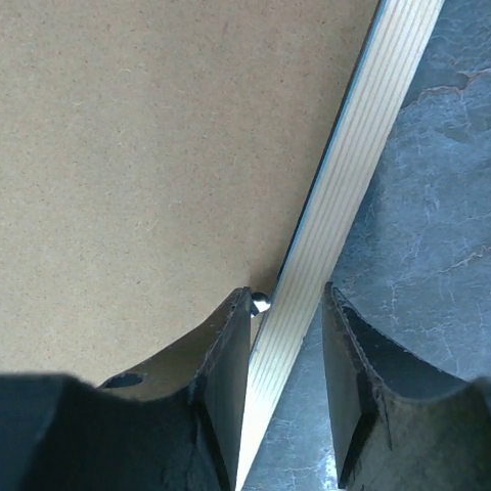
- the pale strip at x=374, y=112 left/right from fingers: Right: 2.8cm
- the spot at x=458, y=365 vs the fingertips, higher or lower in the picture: Lower
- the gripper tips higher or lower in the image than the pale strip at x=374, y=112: Lower
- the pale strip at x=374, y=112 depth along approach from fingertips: 3.7cm
